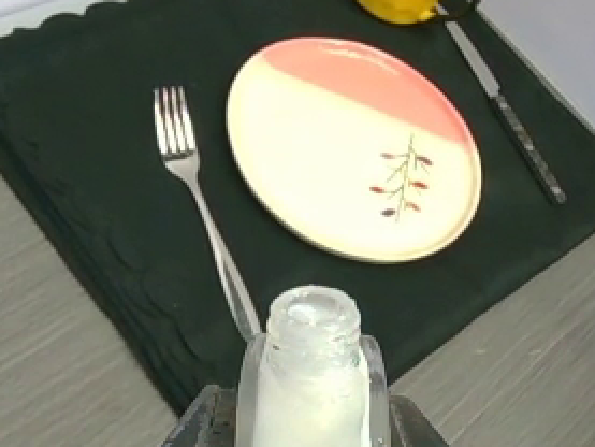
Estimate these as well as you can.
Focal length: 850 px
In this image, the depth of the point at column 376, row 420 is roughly 11 cm.
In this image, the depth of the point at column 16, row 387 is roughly 49 cm.
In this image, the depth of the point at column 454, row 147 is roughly 69 cm.
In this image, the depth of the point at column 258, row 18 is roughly 70 cm.
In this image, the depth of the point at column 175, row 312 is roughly 53 cm.
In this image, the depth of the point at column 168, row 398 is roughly 51 cm.
